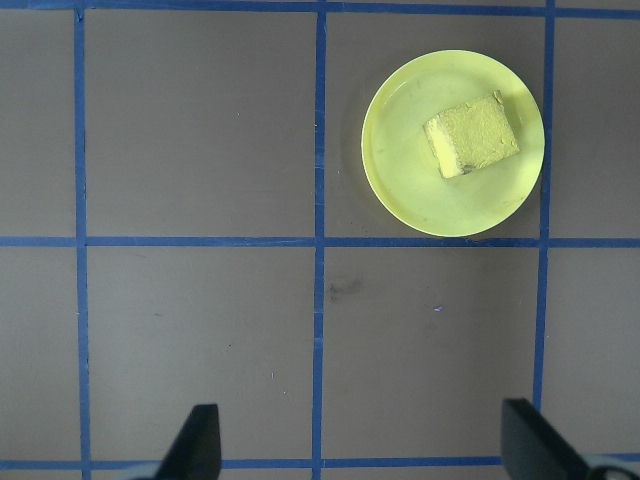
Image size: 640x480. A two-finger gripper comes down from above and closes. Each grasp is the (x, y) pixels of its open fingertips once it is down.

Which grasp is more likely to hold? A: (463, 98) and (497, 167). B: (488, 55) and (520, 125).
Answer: A

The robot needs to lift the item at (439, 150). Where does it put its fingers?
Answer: [[439, 102], [496, 172]]

